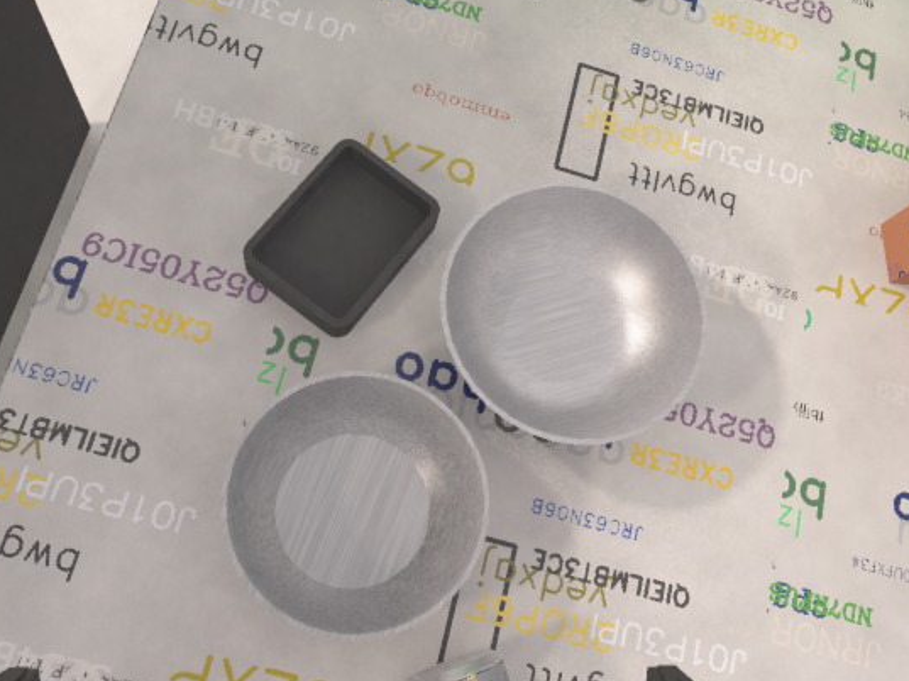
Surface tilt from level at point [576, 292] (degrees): 4
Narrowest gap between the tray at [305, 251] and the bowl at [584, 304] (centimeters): 2.8
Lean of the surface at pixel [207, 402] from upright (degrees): 90
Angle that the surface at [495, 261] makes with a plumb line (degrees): 44
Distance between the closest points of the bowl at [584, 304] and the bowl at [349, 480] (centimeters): 1.5
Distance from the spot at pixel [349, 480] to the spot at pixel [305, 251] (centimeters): 13.2
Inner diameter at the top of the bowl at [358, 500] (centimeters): 12.3
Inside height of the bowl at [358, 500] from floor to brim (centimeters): 4.4
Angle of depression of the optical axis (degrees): 71
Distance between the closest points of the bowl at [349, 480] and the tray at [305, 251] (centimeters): 3.5
